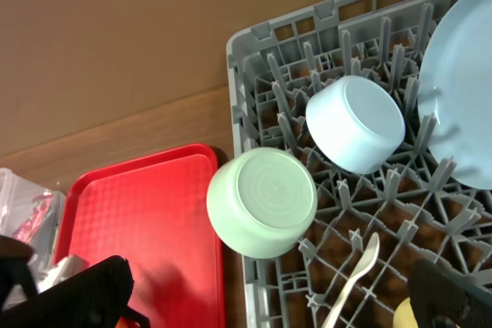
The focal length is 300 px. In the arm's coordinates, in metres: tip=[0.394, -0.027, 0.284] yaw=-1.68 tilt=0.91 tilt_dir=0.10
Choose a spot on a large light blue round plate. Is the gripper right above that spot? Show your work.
Large light blue round plate: at (490, 90)
Going straight down, the gripper lands at: (333, 297)
Error right in the image ≈ 0.179 m
Error up in the image ≈ 0.185 m
Image right, in the arm's axes = (cos(yaw), sin(yaw)) = (cos(-1.68), sin(-1.68)) = (-0.109, -0.994)
Image up, in the arm's axes = (-sin(yaw), cos(yaw)) = (0.994, -0.109)
Move = error right × image right + error up × image up = 0.179 × (-0.109, -0.994) + 0.185 × (0.994, -0.109) = (0.164, -0.198) m
Goal = tip + move = (0.394, -0.027) + (0.164, -0.198) = (0.558, -0.225) m
Length of the move = √(0.164² + (-0.198)²) = 0.257 m
Lined up (within 0.02 m)? 0.257 ≥ 0.02, so no
